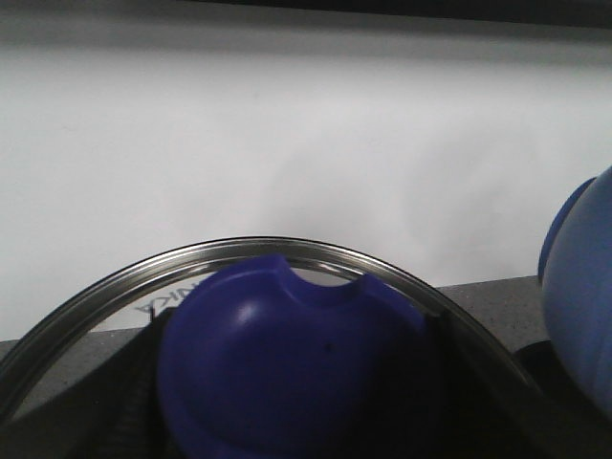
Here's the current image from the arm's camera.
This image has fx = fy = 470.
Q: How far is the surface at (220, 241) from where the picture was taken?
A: 7.1 inches
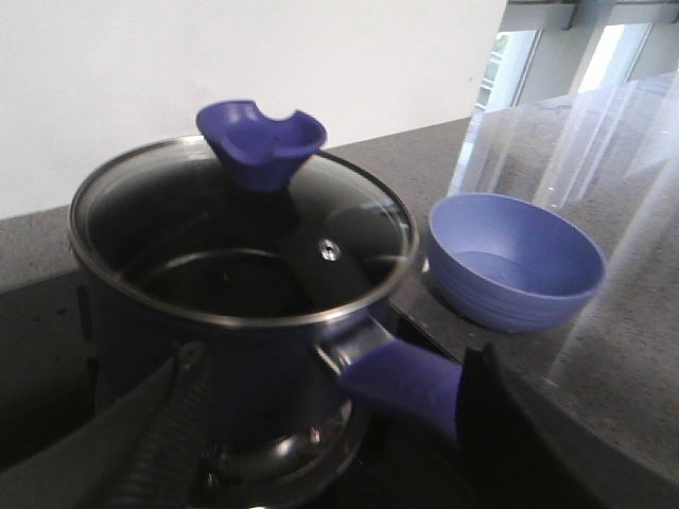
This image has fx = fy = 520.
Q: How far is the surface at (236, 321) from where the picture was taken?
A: 8.2 inches
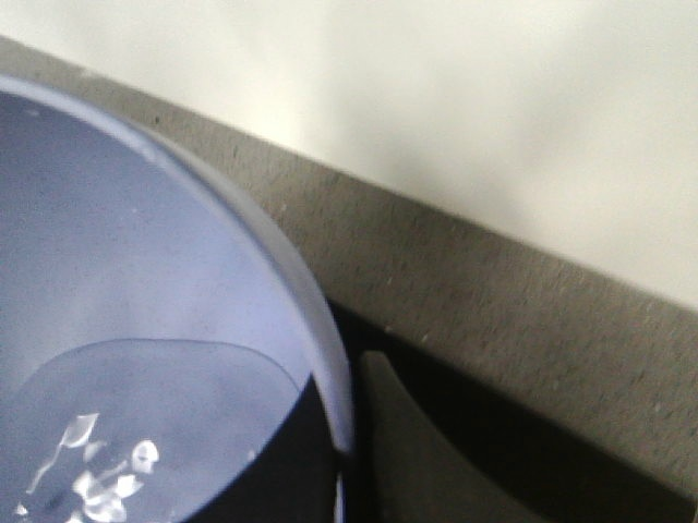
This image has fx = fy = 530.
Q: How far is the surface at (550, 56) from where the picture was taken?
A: 10.8 inches
